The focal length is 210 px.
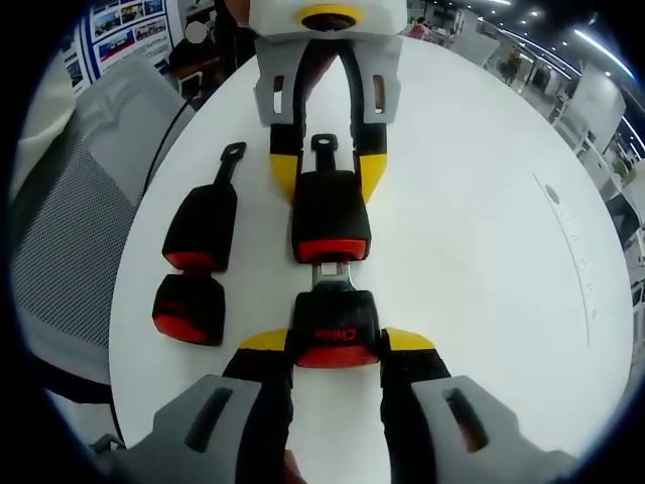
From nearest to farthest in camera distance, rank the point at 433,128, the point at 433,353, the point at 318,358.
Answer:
the point at 433,353
the point at 318,358
the point at 433,128

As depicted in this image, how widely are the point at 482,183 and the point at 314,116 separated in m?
0.231

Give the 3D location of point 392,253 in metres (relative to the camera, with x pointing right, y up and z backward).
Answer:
(0.050, -0.009, -0.161)

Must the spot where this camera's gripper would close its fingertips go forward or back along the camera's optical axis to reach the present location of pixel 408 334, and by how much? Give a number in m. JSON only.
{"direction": "back", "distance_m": 0.028}

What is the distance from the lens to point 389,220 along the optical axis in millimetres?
176

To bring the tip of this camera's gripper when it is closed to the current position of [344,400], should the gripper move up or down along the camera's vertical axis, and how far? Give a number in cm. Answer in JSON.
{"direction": "down", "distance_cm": 4.0}

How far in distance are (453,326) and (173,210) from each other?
27.8cm

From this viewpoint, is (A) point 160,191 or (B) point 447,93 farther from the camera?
(B) point 447,93

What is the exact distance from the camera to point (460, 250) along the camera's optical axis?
0.537ft

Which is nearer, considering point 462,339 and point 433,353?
point 433,353

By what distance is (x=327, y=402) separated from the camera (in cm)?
10.9

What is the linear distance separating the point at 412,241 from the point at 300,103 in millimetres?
135

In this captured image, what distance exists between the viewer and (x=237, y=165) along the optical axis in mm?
207

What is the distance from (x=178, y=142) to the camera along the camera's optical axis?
0.242m

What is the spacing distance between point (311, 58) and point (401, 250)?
0.540ft

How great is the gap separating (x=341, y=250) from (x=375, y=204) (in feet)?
0.228

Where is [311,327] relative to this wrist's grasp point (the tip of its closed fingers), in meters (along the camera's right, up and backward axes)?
(-0.013, 0.015, 0.014)

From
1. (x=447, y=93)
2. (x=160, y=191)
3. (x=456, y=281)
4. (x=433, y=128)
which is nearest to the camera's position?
(x=456, y=281)

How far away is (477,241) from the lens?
16.8cm

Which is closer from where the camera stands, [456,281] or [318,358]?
[318,358]

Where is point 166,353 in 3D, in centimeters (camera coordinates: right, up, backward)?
(-12.7, -8.8, -11.5)

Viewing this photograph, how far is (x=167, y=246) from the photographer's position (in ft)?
0.399

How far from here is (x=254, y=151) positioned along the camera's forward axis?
21.8 centimetres

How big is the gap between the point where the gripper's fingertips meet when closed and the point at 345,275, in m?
0.043

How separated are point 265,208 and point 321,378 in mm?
142

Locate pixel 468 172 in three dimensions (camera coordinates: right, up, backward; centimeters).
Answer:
(17.0, 8.4, -21.1)

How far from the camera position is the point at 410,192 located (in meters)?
0.193
